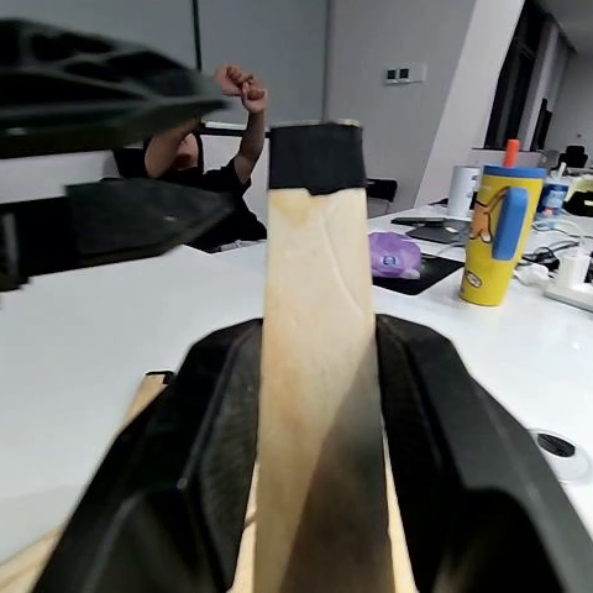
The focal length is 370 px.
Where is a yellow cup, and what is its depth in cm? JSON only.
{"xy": [508, 197], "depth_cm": 50.0}
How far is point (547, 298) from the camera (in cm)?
64.8
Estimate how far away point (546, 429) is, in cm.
33.2
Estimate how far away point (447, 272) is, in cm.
74.5
